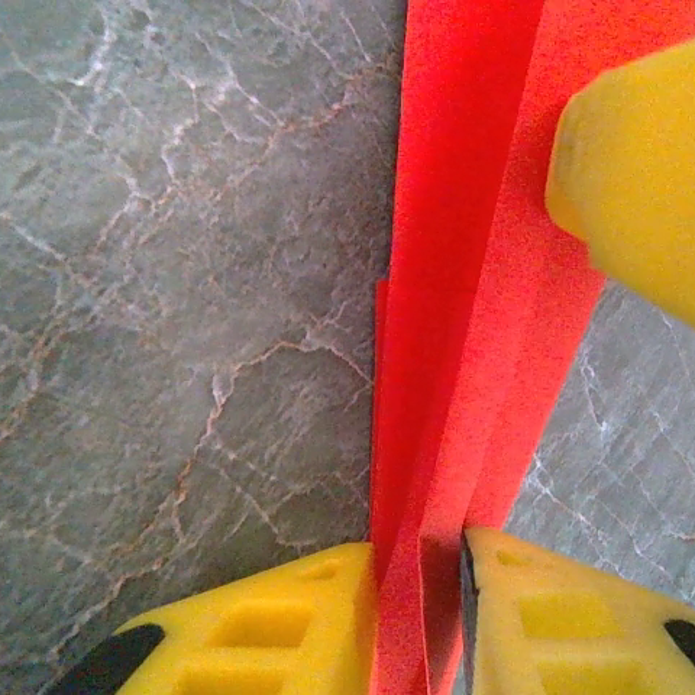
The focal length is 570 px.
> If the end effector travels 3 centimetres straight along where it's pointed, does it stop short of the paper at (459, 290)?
No.
